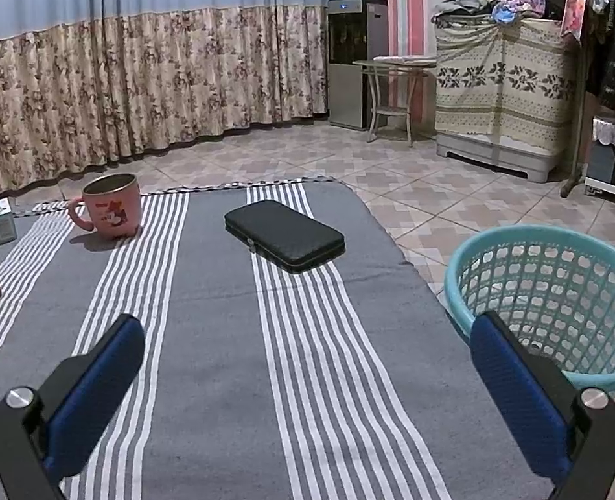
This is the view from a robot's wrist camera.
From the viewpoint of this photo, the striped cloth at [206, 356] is 31 centimetres away.
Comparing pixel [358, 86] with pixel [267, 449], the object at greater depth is pixel [358, 86].
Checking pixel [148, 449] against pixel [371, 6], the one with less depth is pixel [148, 449].
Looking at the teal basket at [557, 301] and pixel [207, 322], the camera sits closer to pixel [207, 322].
